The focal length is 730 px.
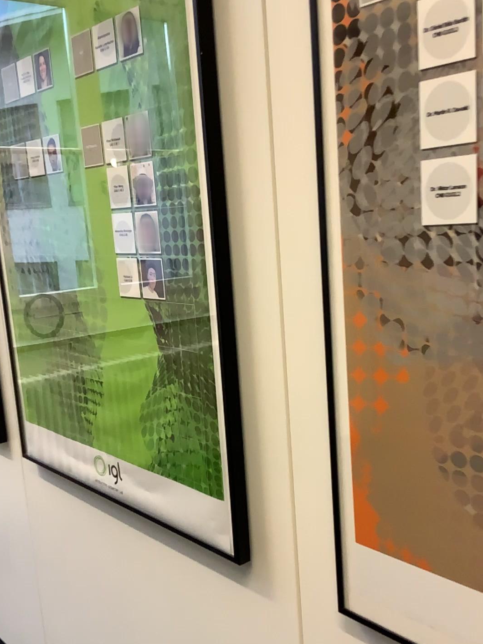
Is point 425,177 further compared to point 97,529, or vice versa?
point 97,529

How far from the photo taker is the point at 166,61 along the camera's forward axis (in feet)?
4.01

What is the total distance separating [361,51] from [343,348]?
15.3 inches

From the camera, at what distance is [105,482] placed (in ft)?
5.36

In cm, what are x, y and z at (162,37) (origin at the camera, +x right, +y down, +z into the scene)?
(-13, -47, 122)

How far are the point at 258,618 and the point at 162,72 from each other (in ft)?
3.19

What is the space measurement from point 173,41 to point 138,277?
0.42 meters

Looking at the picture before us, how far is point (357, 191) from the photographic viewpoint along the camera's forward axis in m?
0.95

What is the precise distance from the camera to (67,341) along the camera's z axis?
1663mm

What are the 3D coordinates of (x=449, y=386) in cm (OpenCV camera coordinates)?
(25, 8, 88)

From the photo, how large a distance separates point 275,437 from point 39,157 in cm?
88

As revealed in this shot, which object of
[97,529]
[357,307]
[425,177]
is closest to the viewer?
[425,177]

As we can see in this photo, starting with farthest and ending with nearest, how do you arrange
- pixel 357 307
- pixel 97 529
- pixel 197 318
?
1. pixel 97 529
2. pixel 197 318
3. pixel 357 307

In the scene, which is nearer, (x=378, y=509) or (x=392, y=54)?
(x=392, y=54)

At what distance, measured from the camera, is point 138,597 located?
1657mm

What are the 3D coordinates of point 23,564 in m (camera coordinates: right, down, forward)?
(-0.67, 0.74, 2.21)

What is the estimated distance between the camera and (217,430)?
1.24m

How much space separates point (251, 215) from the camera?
3.76 ft

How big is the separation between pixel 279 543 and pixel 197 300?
437 millimetres

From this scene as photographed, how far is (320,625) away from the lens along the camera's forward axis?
117cm

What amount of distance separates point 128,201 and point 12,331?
2.44ft

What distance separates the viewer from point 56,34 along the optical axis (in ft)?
4.87
